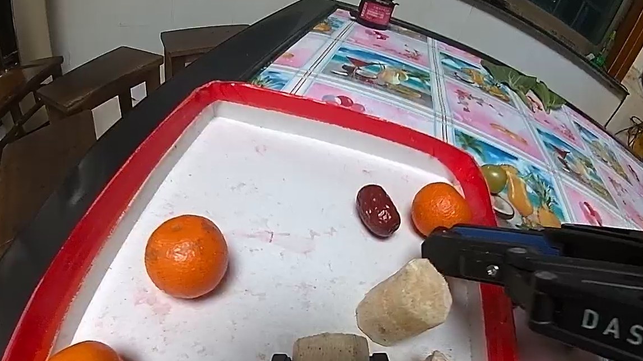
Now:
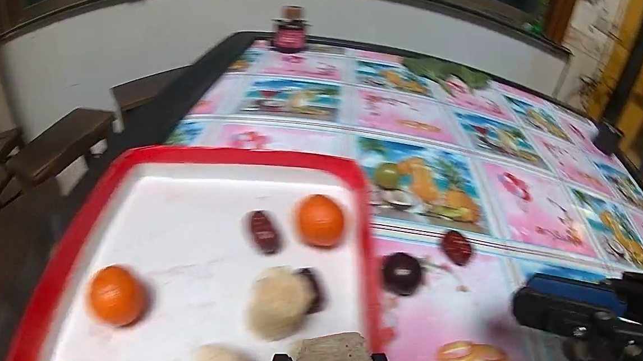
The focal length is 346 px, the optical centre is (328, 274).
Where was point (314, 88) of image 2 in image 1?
[404, 69]
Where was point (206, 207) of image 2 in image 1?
[302, 167]
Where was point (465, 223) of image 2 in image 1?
hidden
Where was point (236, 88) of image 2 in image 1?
[323, 49]
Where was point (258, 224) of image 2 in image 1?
[375, 201]
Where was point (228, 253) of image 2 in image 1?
[331, 228]
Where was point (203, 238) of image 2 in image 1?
[300, 203]
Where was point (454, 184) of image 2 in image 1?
[545, 202]
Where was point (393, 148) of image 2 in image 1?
[488, 150]
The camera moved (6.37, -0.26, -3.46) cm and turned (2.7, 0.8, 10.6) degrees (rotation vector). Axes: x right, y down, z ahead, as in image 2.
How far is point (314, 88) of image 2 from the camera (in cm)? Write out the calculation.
In image 1: (404, 69)
Lens distortion: too large to triangulate
Depth by eye ~ 42.7 cm
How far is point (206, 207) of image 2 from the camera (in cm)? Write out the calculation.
In image 1: (302, 167)
Lens distortion: too large to triangulate
Depth by eye ~ 25.6 cm
